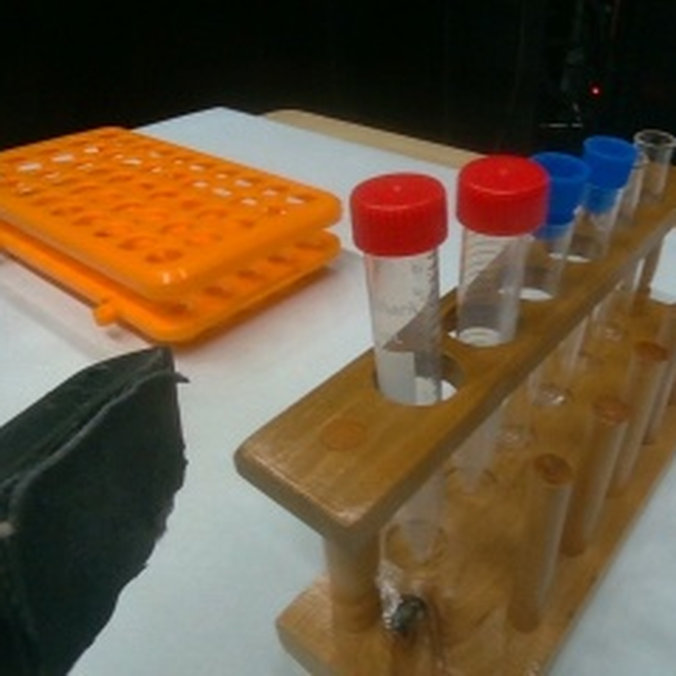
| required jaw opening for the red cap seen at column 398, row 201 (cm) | 1.9 |
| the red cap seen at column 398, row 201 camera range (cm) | 12.3 |
